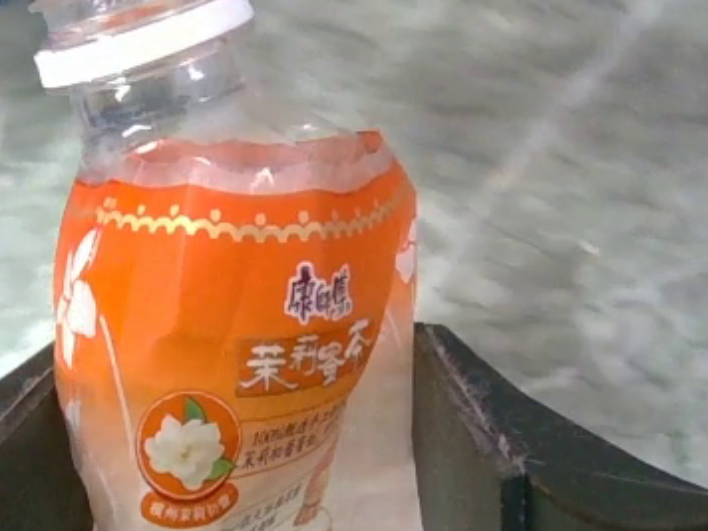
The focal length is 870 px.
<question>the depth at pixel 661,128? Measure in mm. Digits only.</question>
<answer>194</answer>
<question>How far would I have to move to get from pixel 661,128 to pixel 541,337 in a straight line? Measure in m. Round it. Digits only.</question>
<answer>0.05</answer>
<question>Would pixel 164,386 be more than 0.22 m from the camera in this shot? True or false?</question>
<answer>false</answer>
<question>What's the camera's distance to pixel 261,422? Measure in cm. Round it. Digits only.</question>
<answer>10</answer>
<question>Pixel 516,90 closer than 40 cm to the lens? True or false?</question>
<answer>true</answer>
